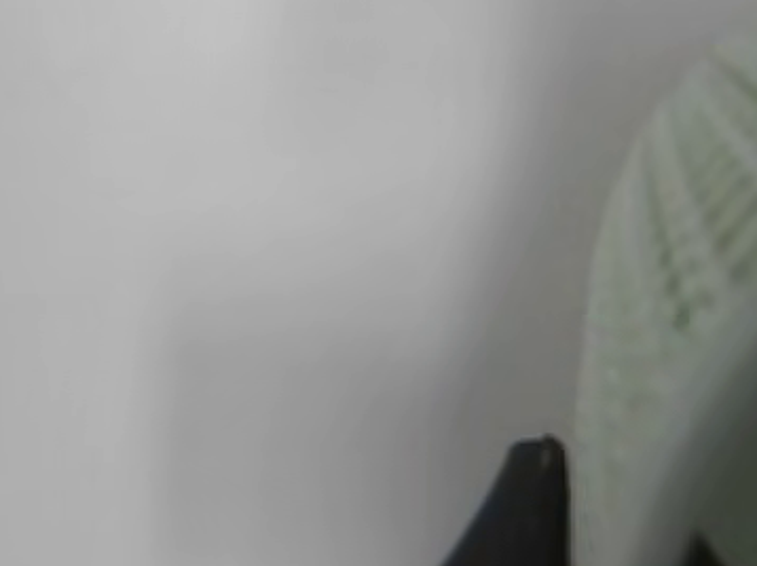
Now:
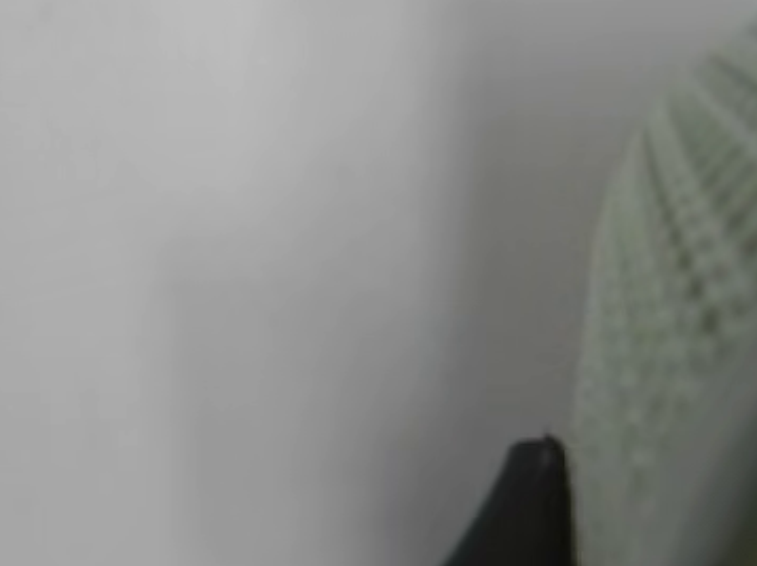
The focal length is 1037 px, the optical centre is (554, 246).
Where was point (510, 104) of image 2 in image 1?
[495, 385]
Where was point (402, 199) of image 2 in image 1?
[359, 457]
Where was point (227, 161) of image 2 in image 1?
[173, 390]
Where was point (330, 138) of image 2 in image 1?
[291, 386]
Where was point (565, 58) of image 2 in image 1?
[565, 350]
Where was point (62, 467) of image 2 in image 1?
out of view
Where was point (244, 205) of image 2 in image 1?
[184, 435]
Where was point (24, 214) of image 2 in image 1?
out of view
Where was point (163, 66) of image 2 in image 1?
[120, 288]
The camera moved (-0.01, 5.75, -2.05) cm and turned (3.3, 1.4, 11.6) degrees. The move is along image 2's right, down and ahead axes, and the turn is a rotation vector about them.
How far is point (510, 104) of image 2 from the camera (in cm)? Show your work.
Same point in image 1: (495, 385)
Lens distortion: small
With the camera's turn undone = (495, 385) rotated by (-3.3, -1.4, -11.6) degrees = (505, 458)
Shift in y = 458 - 104 = 354 px
Pixels from centre = 458 - 246 = 212 px
Depth = (focal length * move down - pixels from centre * move ahead) / shift = (1037 * 5.75 - 212 * (-2.05)) / 354 = (5962.75 - (-434.6)) / 354 = 6397.35 / 354 = 18.1 cm
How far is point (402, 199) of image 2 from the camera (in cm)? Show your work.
Same point in image 1: (359, 457)
Lens distortion: small
With the camera's turn undone = (359, 457) rotated by (-3.3, -1.4, -11.6) degrees = (383, 559)
Shift in y = 559 - 199 = 360 px
Pixels from centre = 559 - 246 = 313 px
Depth = (focal length * move down - pixels from centre * move ahead) / shift = (1037 * 5.75 - 313 * (-2.05)) / 360 = (5962.75 - (-641.65)) / 360 = 6604.4 / 360 = 18.3 cm
